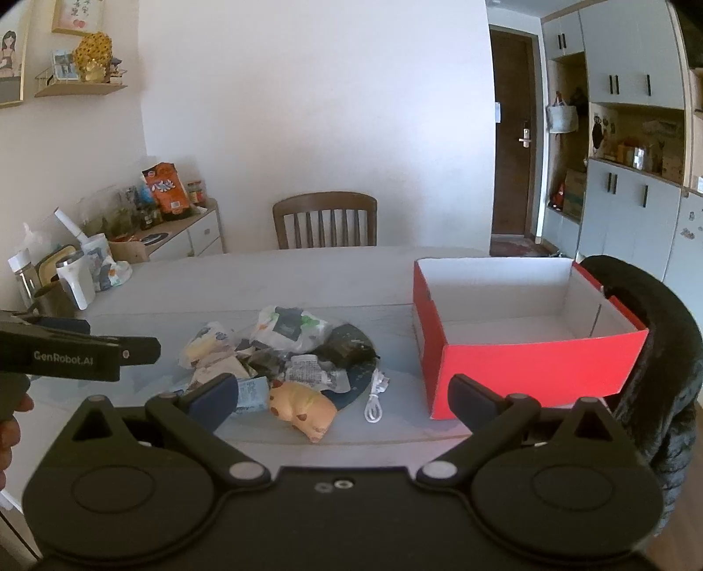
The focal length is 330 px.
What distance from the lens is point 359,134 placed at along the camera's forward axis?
1.19 m

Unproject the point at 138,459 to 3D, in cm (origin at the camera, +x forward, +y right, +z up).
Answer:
(5.2, -4.3, -3.3)

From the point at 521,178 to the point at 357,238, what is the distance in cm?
219.8

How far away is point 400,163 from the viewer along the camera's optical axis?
49.23 inches

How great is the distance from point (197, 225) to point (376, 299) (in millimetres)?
919

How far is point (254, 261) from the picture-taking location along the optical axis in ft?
2.49

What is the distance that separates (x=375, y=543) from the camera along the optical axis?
0.04 meters

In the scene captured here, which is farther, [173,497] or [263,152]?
[263,152]

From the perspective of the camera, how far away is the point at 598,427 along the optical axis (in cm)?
6.4

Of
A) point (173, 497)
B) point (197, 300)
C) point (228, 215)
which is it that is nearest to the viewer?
point (173, 497)

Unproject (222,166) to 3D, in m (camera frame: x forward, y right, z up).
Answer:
(1.253, -0.531, 0.581)

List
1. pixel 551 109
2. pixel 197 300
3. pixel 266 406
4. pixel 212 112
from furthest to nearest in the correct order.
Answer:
pixel 551 109
pixel 212 112
pixel 197 300
pixel 266 406

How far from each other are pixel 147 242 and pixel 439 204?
45.31 inches

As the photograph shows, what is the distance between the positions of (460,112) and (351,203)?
607 millimetres

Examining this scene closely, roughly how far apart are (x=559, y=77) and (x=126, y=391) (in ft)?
11.14

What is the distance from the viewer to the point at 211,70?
103.6 centimetres

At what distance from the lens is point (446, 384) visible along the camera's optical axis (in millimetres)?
299

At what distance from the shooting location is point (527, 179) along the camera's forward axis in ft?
8.49

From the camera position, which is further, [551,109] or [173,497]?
[551,109]

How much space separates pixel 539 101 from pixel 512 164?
27.00 inches

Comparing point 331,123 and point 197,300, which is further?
point 331,123

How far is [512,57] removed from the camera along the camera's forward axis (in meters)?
2.01

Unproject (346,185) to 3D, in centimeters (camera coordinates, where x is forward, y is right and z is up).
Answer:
(130.3, 0.0, 48.1)
